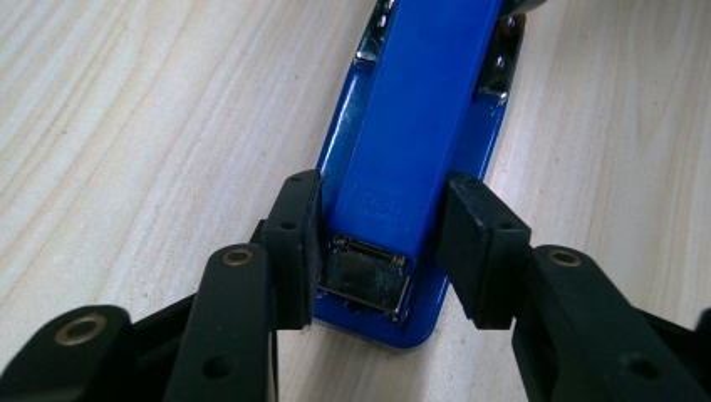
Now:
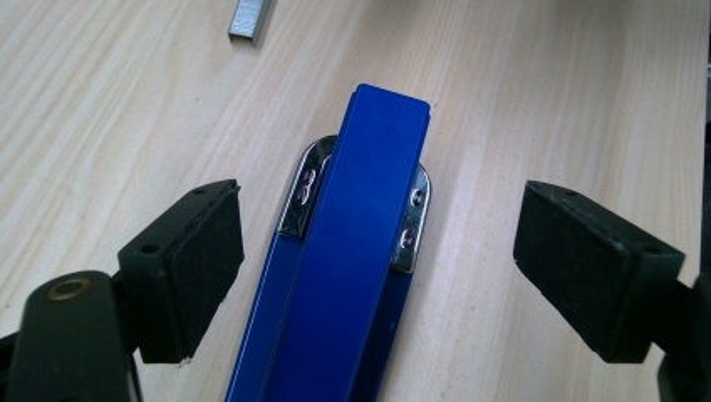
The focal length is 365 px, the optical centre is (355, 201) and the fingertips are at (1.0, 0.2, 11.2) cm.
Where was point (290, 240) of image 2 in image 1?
[365, 73]
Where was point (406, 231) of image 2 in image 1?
[501, 58]
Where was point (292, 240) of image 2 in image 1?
[366, 72]
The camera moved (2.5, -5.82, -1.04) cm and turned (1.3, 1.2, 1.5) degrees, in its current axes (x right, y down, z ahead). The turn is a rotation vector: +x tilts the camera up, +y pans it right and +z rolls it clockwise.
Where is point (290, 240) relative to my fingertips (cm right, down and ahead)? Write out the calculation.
Same point in image 1: (365, 73)
Lens distortion: small
Without the rotation = (365, 73) rotated by (-1.3, -1.2, -1.5) degrees = (354, 82)
Parallax in y = 82 - 240 = -158 px
Pixels from centre = 82 - 201 = -119 px
Depth = (focal length × move down - pixels from centre × move ahead) / parallax = (365 × (-5.82) - (-119) × (-1.04)) / (-158) = (-2124.3 - 123.76) / (-158) = -2248.06 / (-158) = 14.2 cm
Right of the camera = (x - centre x) × depth / focal length = (290 - 355) × 14.2 / 365 = -2.5 cm
Down from the camera = (y - centre y) × depth / focal length = (240 - 201) × 14.2 / 365 = 1.5 cm
Offset = (right, down, depth) - fingertips = (-2.5, 1.5, 14.2) - (1.0, 0.2, 11.2) = (-3.5, 1.3, 3.0) cm
Between the fingers? no
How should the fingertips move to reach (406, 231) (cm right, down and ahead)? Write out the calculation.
Same point in image 1: (501, 58)
Lens distortion: small
Without the rotation = (501, 58) rotated by (-1.3, -1.2, -1.5) degrees = (487, 65)
Parallax in y = 65 - 231 = -166 px
Pixels from centre = 65 - 201 = -136 px
Depth = (focal length × move down - pixels from centre × move ahead) / parallax = (365 × (-5.82) - (-136) × (-1.04)) / (-166) = (-2124.3 - 141.44) / (-166) = -2265.74 / (-166) = 13.6 cm
Right of the camera = (x - centre x) × depth / focal length = (406 - 355) × 13.6 / 365 = 1.9 cm
Down from the camera = (y - centre y) × depth / focal length = (231 - 201) × 13.6 / 365 = 1.1 cm
Offset = (right, down, depth) - fingertips = (1.9, 1.1, 13.6) - (1.0, 0.2, 11.2) = (0.9, 0.9, 2.4) cm
Between the fingers? no
